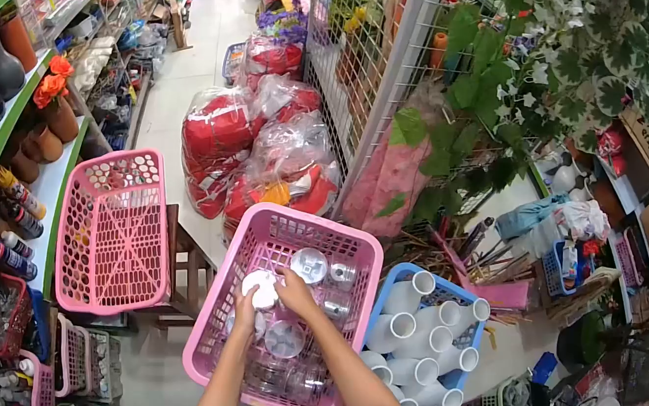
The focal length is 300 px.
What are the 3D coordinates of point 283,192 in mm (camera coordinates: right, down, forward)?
(-132, -32, 958)

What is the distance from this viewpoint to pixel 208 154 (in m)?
1.295

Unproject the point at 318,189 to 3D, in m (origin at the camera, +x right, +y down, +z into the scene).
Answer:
(-0.021, -0.046, 1.034)

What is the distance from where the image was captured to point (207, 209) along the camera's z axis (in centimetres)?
148.6

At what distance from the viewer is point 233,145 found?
131.5 cm

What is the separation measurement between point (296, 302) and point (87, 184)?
0.739 m

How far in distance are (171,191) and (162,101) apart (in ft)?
2.490

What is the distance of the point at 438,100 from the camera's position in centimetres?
54.3

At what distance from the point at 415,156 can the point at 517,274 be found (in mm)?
732

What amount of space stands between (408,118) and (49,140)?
47.60 inches

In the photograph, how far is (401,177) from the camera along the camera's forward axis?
2.279 ft

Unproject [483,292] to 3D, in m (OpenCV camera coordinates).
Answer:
(0.626, 0.352, 1.016)

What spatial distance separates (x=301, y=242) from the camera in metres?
0.735

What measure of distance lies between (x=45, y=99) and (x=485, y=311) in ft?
4.942

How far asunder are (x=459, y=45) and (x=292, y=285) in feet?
1.977

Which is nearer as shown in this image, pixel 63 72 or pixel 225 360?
pixel 225 360

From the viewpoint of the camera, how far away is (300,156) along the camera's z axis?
1058mm

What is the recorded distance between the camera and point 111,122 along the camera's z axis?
1402 mm

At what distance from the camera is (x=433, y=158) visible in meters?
0.642
